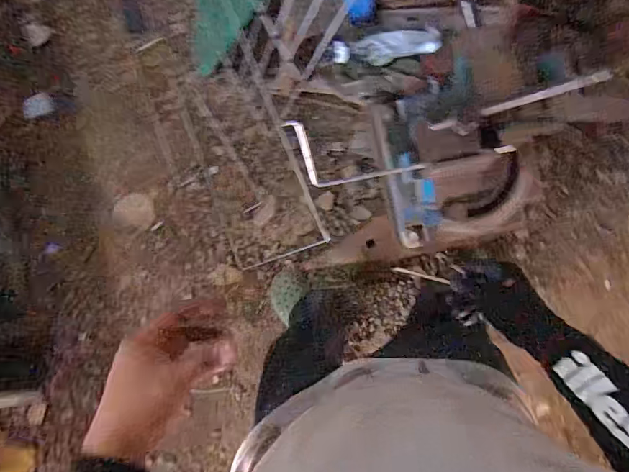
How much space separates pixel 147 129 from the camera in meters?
1.411

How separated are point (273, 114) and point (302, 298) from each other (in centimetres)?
59.8

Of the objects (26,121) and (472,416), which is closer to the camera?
(472,416)

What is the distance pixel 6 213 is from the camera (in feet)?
4.516

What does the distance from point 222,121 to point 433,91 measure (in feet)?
2.433

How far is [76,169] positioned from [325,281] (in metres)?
0.819

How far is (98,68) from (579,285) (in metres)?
1.634

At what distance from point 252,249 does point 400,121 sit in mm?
744

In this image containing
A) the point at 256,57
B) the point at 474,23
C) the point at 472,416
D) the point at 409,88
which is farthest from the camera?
the point at 256,57

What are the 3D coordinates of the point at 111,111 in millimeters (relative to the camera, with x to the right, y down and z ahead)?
(-601, -379, 1409)

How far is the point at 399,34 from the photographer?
734 mm

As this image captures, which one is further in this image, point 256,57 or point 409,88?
point 256,57

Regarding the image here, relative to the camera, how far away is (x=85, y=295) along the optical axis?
144.5 centimetres

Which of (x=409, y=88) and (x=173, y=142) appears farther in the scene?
(x=173, y=142)

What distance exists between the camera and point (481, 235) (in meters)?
0.726

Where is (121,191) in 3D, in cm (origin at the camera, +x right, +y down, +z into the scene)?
(-57.0, -13.9, 142.0)

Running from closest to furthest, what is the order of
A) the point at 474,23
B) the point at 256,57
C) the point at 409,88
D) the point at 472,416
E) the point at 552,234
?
the point at 472,416
the point at 474,23
the point at 409,88
the point at 256,57
the point at 552,234

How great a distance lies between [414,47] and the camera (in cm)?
73.9

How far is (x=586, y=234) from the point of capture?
4.343 feet

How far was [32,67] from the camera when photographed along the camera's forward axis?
1363mm

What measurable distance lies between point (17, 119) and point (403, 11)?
3.847 ft

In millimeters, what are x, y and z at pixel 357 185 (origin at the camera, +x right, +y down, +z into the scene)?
(135, -150, 1305)

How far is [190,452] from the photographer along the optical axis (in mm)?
1386
